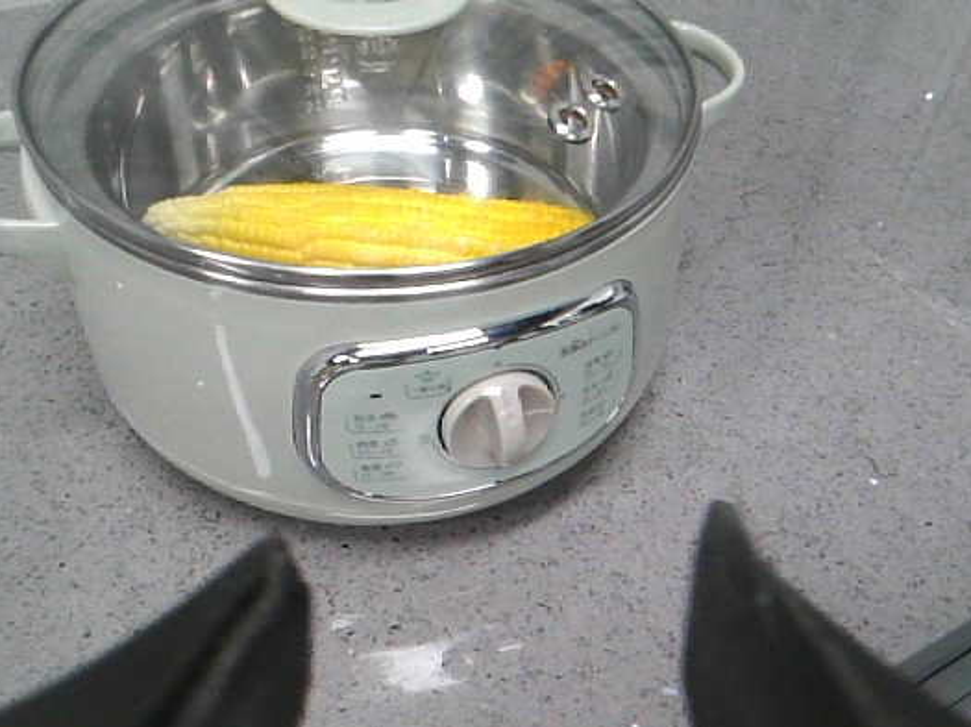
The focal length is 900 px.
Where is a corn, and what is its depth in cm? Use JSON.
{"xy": [293, 222], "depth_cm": 34.1}
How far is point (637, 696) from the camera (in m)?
0.320
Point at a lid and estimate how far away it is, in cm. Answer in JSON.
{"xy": [150, 100], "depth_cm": 35.8}
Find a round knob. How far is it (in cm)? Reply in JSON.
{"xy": [494, 424], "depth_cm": 28.6}
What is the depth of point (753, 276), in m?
0.474
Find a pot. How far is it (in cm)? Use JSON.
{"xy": [363, 396], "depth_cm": 27.5}
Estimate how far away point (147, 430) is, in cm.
33.3
